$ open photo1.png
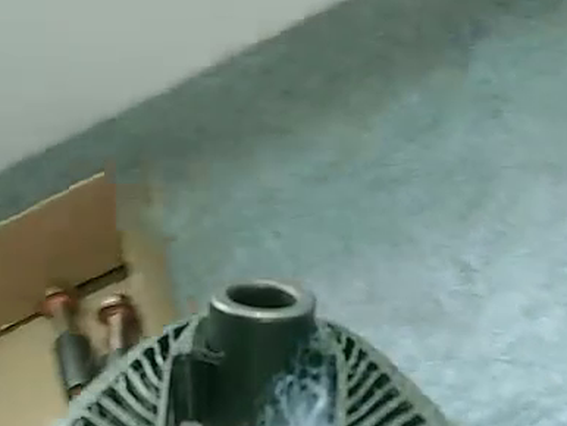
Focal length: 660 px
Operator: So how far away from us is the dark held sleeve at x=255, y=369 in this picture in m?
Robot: about 0.107 m
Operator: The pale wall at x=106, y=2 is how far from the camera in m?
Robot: about 0.411 m
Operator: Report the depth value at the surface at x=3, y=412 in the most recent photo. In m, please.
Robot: about 0.335 m
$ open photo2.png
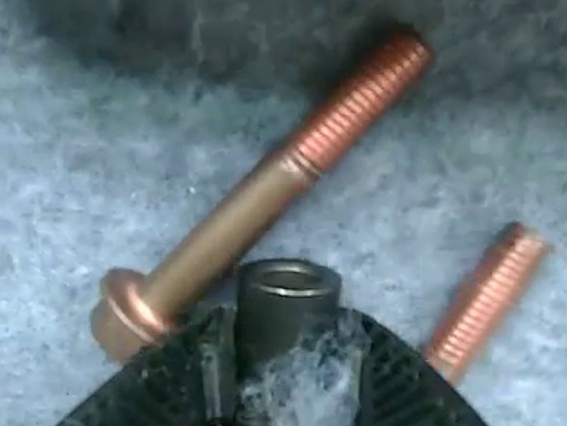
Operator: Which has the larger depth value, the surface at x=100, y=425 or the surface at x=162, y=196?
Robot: the surface at x=162, y=196
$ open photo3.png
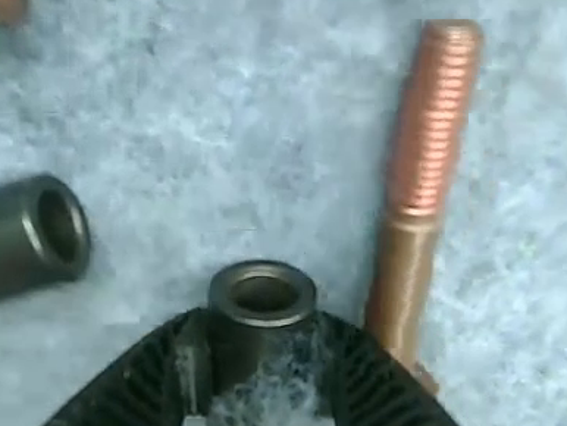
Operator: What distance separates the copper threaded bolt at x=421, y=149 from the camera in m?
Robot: about 0.094 m
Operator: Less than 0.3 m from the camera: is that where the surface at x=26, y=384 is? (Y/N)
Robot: Y
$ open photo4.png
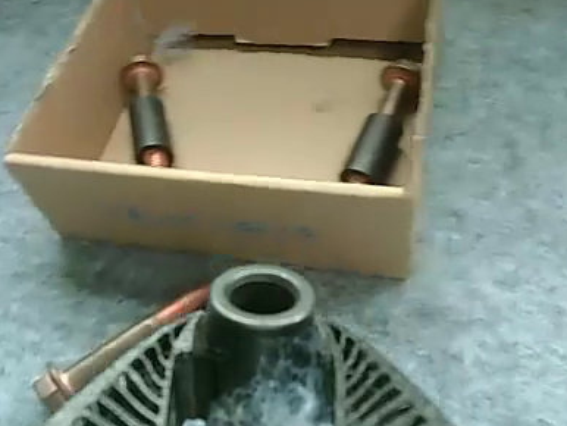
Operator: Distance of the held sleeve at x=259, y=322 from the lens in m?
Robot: about 0.105 m
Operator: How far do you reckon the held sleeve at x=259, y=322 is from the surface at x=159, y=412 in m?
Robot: about 0.020 m
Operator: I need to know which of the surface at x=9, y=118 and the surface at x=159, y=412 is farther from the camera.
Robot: the surface at x=9, y=118
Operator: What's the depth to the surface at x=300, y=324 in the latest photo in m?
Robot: about 0.106 m
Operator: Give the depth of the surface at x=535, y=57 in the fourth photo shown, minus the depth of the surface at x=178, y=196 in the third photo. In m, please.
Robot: 0.214 m
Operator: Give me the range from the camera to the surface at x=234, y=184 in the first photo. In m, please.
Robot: about 0.379 m
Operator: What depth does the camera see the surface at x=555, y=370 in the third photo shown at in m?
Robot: about 0.127 m
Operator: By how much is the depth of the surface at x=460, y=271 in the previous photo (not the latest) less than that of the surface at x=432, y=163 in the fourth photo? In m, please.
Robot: 0.173 m
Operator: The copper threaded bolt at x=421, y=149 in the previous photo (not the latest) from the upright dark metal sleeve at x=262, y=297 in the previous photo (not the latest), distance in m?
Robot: about 0.036 m
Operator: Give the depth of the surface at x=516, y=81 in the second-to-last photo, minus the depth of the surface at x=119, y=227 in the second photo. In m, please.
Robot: -0.031 m
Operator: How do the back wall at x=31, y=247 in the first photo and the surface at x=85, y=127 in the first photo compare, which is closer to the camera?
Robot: the back wall at x=31, y=247 in the first photo
